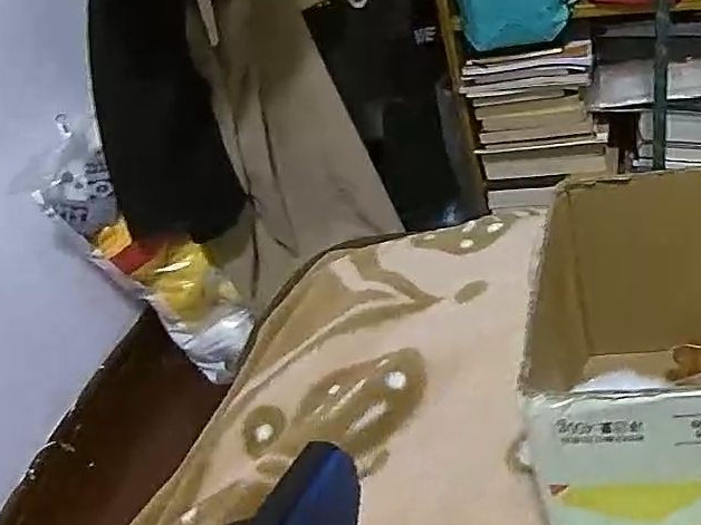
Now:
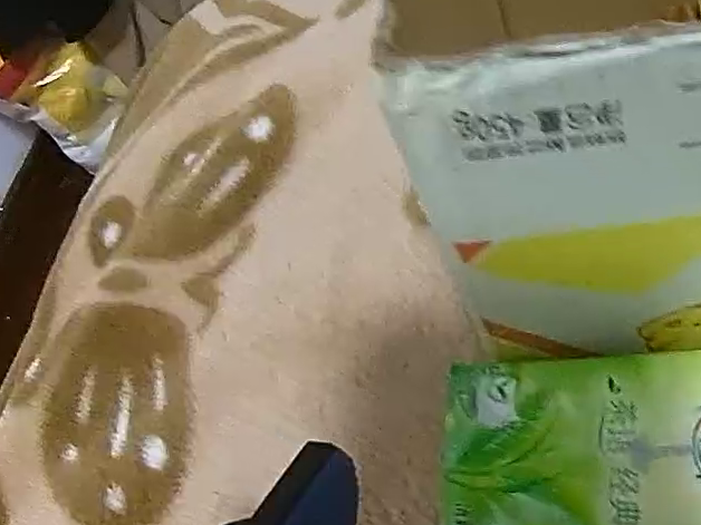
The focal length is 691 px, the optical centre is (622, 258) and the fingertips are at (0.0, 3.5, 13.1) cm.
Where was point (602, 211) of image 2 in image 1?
[632, 474]
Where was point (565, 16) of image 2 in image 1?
[629, 339]
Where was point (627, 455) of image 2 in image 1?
out of view
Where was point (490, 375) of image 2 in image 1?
out of view
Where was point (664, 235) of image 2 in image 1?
[668, 491]
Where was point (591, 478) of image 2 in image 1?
out of view
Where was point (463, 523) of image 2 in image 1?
out of view
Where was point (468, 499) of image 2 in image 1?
out of view
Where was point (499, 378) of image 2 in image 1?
out of view
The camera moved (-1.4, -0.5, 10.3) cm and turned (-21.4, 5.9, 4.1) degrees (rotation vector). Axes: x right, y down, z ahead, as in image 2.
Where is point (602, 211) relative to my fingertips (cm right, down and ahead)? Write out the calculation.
In image 1: (632, 474)
Lens distortion: small
With the camera's turn undone = (632, 474) rotated by (21.4, -5.9, -4.1) degrees = (567, 211)
Disparity in x = 567 − 602 = -35 px
Pixels from centre = 567 − 622 = -55 px
Depth = (focal length × move right − pixels from centre × move ahead) ÷ disparity = (691 × (-1.4) − (-55) × 10.3) ÷ (-35) = (-967.4 − (-566.5)) ÷ (-35) = -400.9 ÷ (-35) = 11.5 cm
Right of the camera = (x − centre x) × depth ÷ focal length = (602 − 622) × 11.5 ÷ 691 = -0.3 cm
Down from the camera = (y − centre y) × depth ÷ focal length = (211 − 258) × 11.5 ÷ 691 = -0.8 cm
Offset = (right, down, depth) − fingertips = (-0.3, -0.8, 11.5) − (0.0, 3.5, 13.1) = (-0.3, -4.3, -1.6) cm
Would the fingertips close on that exact spot? no
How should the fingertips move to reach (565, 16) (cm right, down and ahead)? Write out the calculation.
In image 1: (629, 339)
Lens distortion: too large to triangulate
Estimated depth ≈ 24.5 cm
Right of the camera ≈ -2.1 cm
Down from the camera ≈ -9.0 cm
Offset = (right, down, depth) − fingertips = (-2.1, -9.0, 24.5) − (0.0, 3.5, 13.1) = (-2.1, -12.5, 11.4) cm
Would the fingertips close on that exact spot? no
